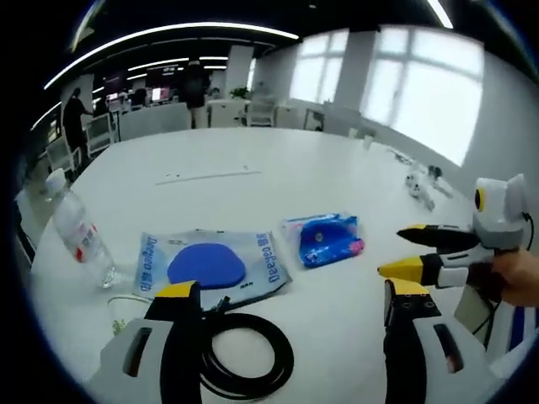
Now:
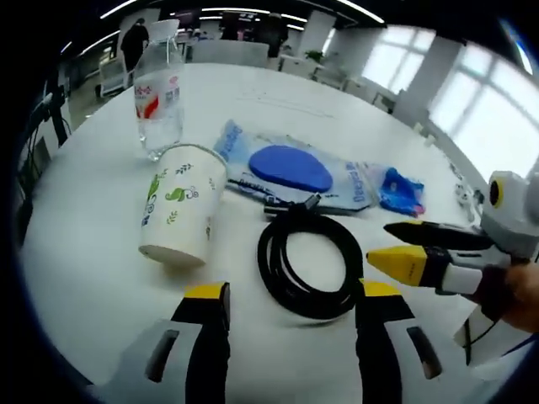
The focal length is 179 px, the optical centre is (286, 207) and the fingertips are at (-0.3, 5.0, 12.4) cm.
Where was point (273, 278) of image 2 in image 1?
[208, 375]
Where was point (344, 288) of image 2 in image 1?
[274, 369]
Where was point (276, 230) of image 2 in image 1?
[200, 338]
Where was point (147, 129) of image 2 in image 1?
[85, 267]
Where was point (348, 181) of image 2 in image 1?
[262, 260]
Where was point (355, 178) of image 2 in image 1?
[268, 255]
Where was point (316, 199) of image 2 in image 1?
[224, 302]
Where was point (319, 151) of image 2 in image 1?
[232, 233]
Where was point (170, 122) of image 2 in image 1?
[98, 255]
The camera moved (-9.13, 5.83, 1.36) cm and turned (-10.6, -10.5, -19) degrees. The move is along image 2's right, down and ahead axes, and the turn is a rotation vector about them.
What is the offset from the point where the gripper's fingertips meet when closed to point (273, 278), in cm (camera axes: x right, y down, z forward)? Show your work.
In image 1: (208, 375)
Lens distortion: too large to triangulate
Depth by eye ≈ 13.5 cm
Right of the camera ≈ -1.0 cm
Down from the camera ≈ 5.7 cm
Offset = (right, down, depth) - fingertips = (-1.0, 5.7, 13.5) - (-0.3, 5.0, 12.4) = (-0.7, 0.7, 1.1) cm
If I closed now, would that point be between the fingertips? maybe
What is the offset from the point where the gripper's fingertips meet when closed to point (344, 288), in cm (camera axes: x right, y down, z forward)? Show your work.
In image 1: (274, 369)
Lens distortion: too large to triangulate
Depth by eye ≈ 14.7 cm
Right of the camera ≈ 5.3 cm
Down from the camera ≈ 7.5 cm
Offset = (right, down, depth) - fingertips = (5.3, 7.5, 14.7) - (-0.3, 5.0, 12.4) = (5.6, 2.5, 2.3) cm
If I closed now, would that point be between the fingertips? no
